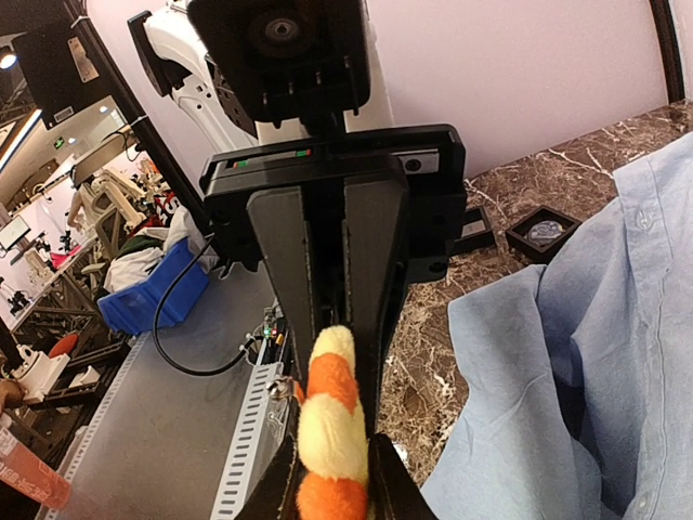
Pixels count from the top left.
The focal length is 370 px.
Would you say pixel column 230, row 436 lies more than 30 in from where the camera is? -> No
How far from the camera would you say pixel column 83, row 170 is? -> The z-distance from the camera to pixel column 83, row 170 is 30.4 in.
Camera distance of pixel column 317, row 165? -> In this image, the depth of pixel column 317, row 165 is roughly 4.8 in.
Which one is closer up, pixel column 41, row 323 or pixel column 197, row 399? -> Of pixel column 41, row 323 and pixel column 197, row 399, the shallower in depth is pixel column 197, row 399.
If I'm looking through this camera, how far away is pixel column 99, row 499? -> The z-distance from the camera to pixel column 99, row 499 is 14.2 in.
Depth of pixel column 541, row 467 from the viewer? -> Pixel column 541, row 467 has a depth from the camera of 6.2 in.
